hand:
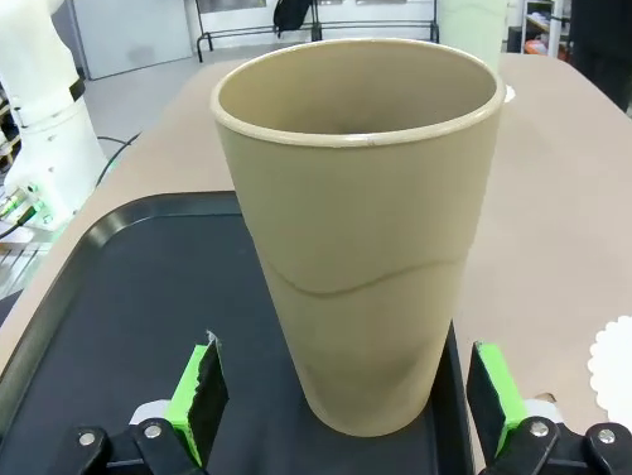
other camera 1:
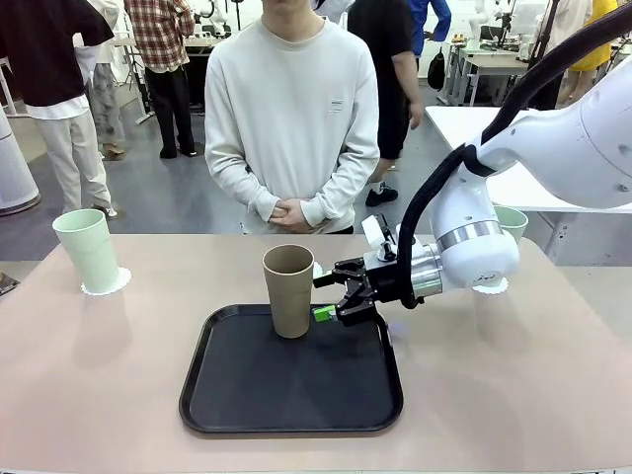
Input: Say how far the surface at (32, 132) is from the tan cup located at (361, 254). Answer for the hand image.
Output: around 0.599m
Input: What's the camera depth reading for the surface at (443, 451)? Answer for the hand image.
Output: around 0.189m
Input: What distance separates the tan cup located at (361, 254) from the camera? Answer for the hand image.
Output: around 0.117m
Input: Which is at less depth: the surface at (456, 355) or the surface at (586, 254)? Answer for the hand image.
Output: the surface at (456, 355)
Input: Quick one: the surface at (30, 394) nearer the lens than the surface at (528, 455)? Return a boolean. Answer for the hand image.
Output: false
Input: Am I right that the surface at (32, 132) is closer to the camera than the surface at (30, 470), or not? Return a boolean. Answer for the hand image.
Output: false
